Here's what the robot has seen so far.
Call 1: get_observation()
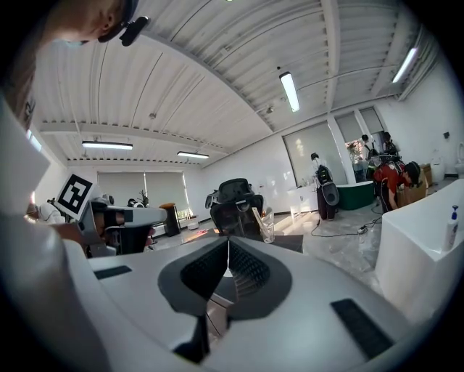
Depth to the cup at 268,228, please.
0.55 m
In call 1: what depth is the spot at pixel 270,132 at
3.25 m
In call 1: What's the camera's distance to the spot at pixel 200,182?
4.65 m
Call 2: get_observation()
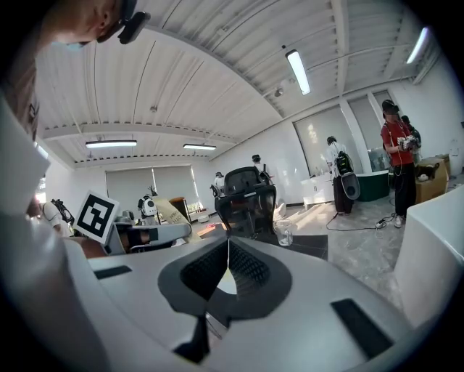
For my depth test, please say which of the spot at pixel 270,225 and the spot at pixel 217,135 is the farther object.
the spot at pixel 217,135
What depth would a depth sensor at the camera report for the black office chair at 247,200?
0.80 m
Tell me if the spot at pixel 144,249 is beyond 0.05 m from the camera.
yes
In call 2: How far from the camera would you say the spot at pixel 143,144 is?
2.65 m
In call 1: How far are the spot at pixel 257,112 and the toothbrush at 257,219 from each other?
2.38 m
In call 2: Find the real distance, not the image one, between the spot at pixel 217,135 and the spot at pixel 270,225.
3.38 m
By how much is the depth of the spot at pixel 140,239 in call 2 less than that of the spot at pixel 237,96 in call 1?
1.53 m
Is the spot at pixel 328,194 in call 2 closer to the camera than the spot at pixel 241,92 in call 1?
no
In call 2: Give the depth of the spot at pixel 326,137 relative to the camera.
2.40 m
